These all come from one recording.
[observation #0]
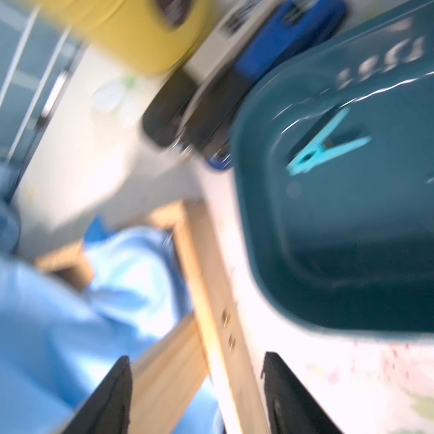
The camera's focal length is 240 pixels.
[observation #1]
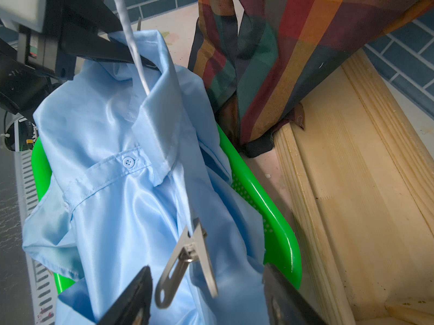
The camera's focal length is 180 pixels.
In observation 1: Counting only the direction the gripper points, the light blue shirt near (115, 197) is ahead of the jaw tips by 0.09 m.
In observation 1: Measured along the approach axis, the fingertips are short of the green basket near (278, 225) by 0.12 m.
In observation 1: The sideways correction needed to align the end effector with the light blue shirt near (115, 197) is 0.09 m to the left.
